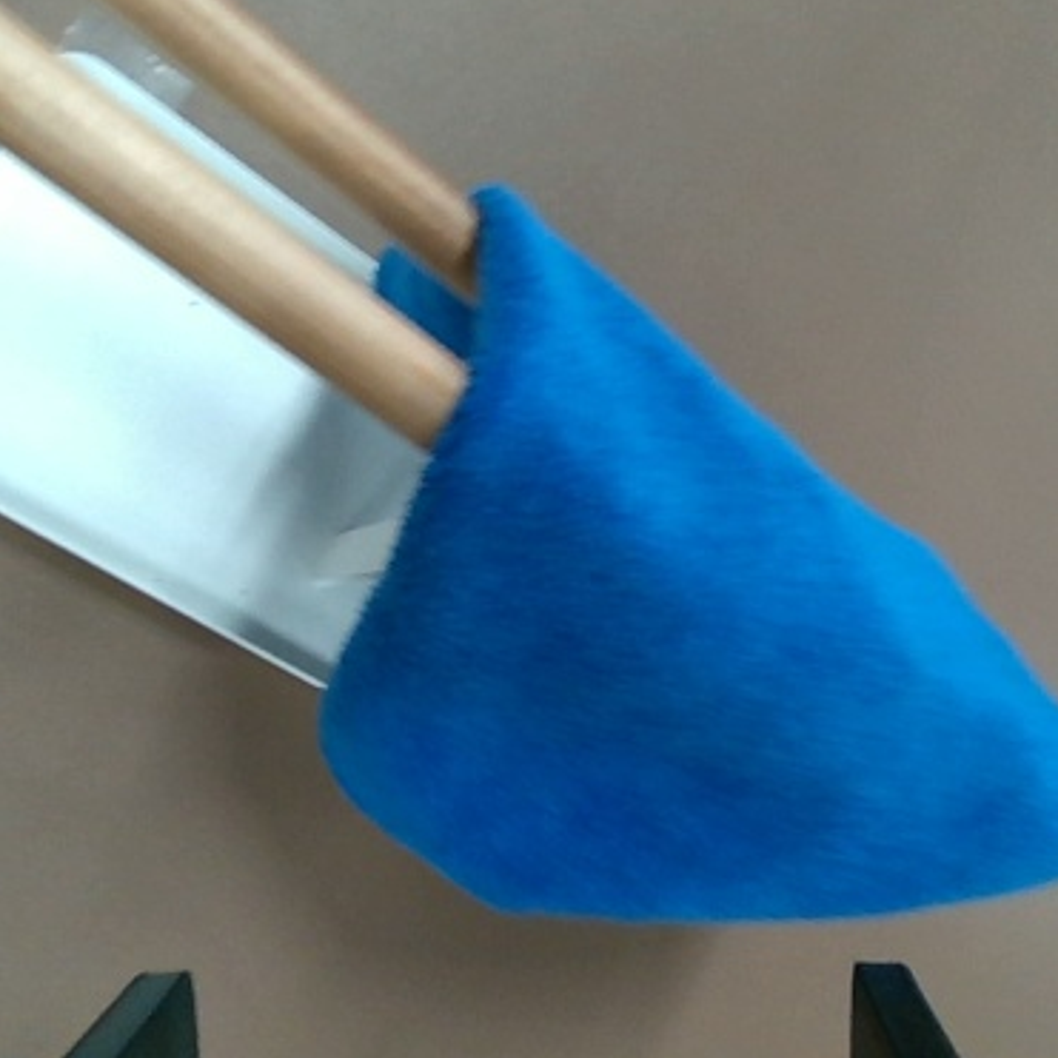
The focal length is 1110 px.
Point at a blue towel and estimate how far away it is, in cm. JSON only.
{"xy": [651, 680], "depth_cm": 19.0}
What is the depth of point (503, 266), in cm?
19.5
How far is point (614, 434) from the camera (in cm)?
18.4
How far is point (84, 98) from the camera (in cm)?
14.6
